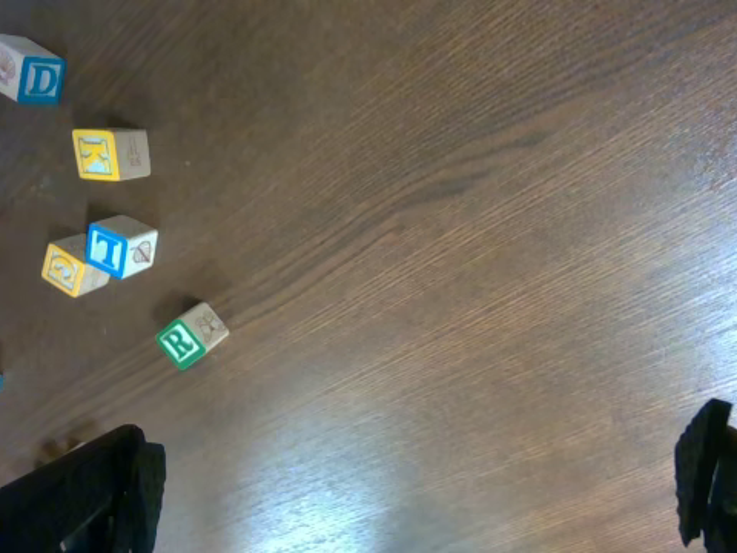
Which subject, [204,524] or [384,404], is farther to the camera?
[204,524]

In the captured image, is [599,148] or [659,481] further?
[659,481]

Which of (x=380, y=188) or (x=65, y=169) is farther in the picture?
(x=65, y=169)

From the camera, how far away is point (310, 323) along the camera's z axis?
350 millimetres

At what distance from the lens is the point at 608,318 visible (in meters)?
0.292

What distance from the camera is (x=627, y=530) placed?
0.333 metres

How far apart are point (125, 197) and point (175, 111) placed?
7.6 cm

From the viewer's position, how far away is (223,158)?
328 mm

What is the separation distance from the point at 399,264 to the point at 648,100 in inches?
6.53

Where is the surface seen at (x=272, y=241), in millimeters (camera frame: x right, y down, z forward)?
(-63, -23, 338)

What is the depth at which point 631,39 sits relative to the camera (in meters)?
0.244

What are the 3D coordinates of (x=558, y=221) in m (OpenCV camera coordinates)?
(0.110, -0.032, 0.283)

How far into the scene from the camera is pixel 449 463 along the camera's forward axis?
355 millimetres

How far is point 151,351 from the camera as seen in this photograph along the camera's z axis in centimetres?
39.8

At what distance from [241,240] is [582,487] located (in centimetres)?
28.8

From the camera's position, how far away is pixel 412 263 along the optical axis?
315mm

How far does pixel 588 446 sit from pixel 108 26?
412 mm

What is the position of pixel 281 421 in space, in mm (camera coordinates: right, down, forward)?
(-66, 111, 385)

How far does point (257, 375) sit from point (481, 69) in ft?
0.853

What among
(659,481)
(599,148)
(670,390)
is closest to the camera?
(599,148)

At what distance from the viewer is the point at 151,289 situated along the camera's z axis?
14.91 inches

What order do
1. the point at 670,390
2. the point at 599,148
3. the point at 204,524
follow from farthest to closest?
the point at 204,524 → the point at 670,390 → the point at 599,148

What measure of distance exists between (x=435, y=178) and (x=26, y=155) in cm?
29.8
